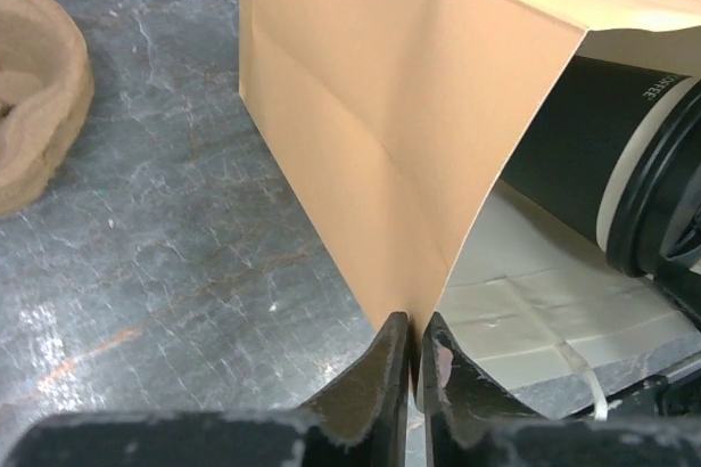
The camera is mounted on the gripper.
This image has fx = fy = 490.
Distance from the jaw tips to the brown paper bag at [401, 75] along the approach axis? Measure in cm. A rough figure will do.
4
Does the TCP fall short of the brown cup carrier at [13, 87] after 6 cm along its heading?
Yes.
How far laterally do the gripper fingers have to travel to be aligned with the brown cup carrier at [13, 87]? Measure in cm. A rough figure will do.
20 left
